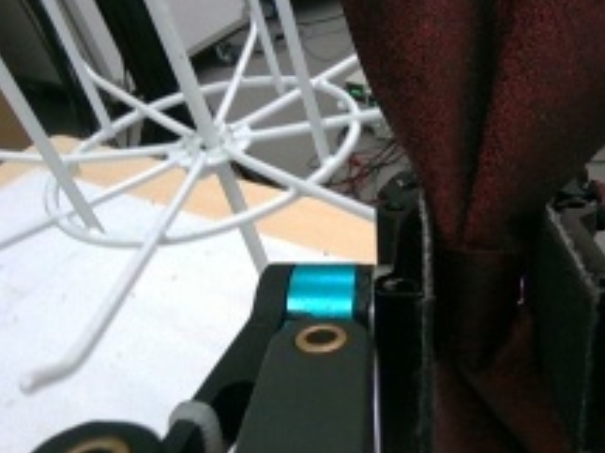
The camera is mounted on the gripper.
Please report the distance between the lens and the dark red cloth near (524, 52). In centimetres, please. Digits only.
7.6
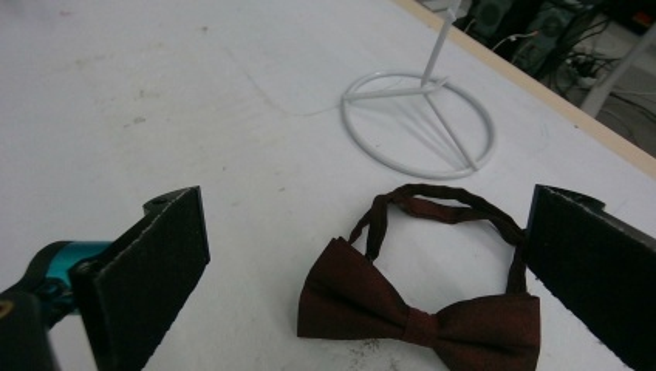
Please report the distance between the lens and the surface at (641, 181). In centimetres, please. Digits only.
28.3
